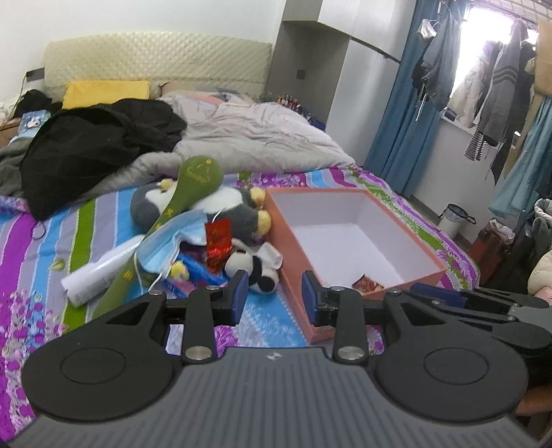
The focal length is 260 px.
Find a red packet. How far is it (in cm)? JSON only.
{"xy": [217, 239], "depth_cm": 48.3}
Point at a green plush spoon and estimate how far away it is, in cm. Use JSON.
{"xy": [194, 182], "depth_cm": 52.4}
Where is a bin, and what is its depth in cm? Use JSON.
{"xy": [453, 220], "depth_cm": 184.2}
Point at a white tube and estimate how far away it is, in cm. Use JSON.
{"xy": [100, 272], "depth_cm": 38.0}
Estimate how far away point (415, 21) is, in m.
1.65
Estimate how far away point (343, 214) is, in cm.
72.9
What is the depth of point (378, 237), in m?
0.67
